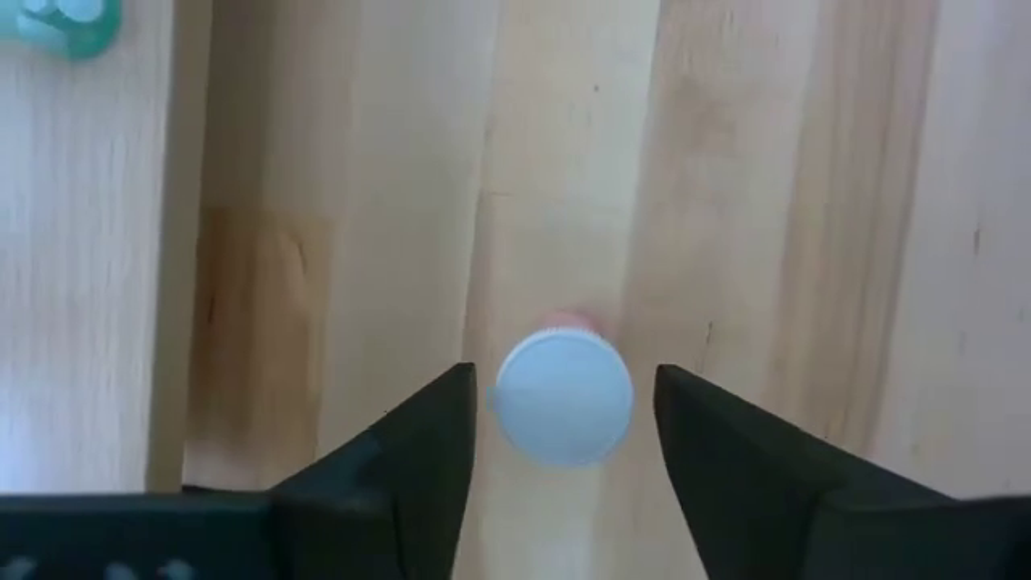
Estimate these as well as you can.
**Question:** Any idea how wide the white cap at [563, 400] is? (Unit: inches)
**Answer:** About 1.0 inches

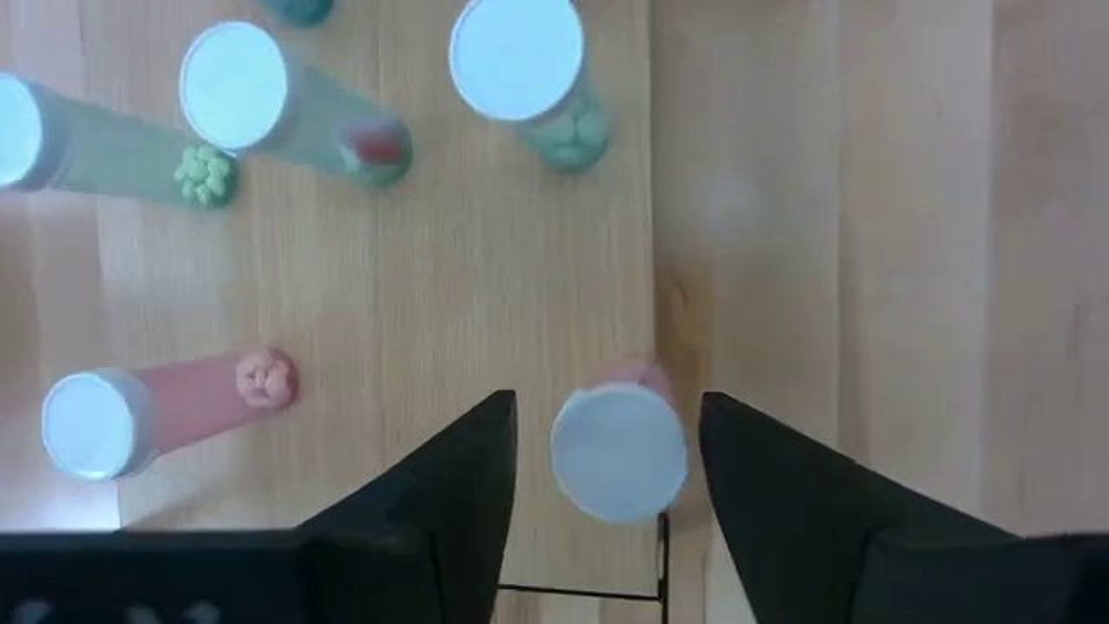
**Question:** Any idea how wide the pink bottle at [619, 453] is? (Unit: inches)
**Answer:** About 1.0 inches

